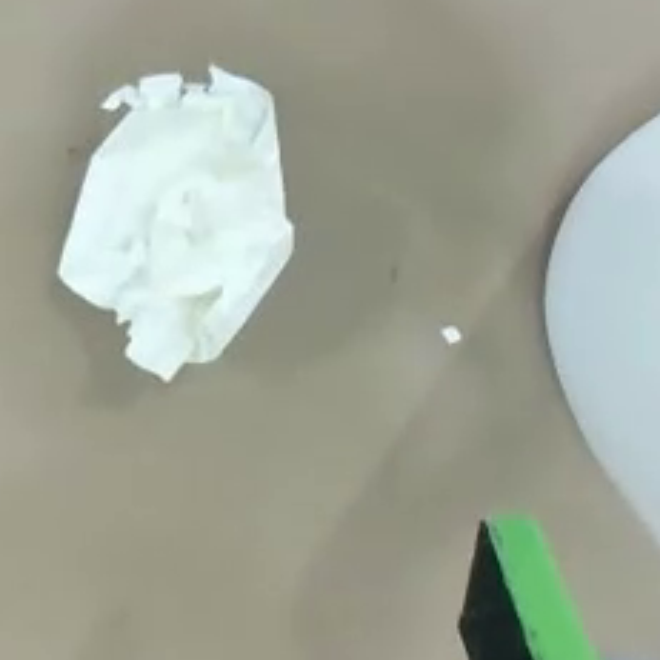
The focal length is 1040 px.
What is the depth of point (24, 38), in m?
0.246
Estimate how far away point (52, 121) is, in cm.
25.3
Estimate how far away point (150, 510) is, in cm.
28.6
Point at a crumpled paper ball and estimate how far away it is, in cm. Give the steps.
Location: (178, 224)
Opposite edges: (142, 370), (227, 73)
Size in pixels = √((227 − 142)² + (370 − 73)²) = 309 px
Physical size ≈ 7.4 cm
Distance = focal length × physical size ÷ size in pixels = 1040 × 7.4 ÷ 309 = 24.9 cm
